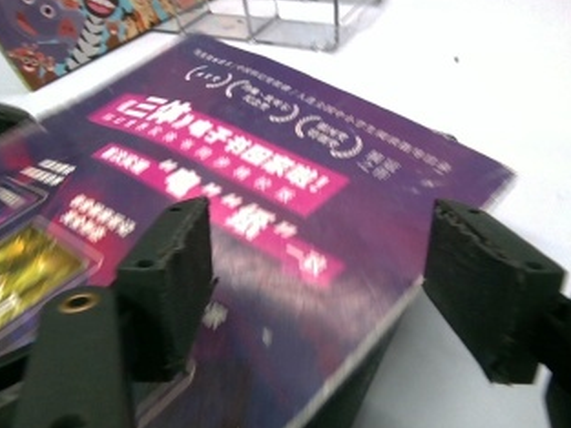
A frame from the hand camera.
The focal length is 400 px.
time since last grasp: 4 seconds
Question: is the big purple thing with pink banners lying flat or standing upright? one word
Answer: flat

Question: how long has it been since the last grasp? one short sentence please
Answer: it's been 4 seconds since the last grasp.

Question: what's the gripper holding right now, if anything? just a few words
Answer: nothing gripped, jaws are open

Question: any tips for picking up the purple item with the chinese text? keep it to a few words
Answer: grip by the edge, don't bend it

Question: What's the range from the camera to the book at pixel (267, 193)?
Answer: Around 14.5 centimetres.

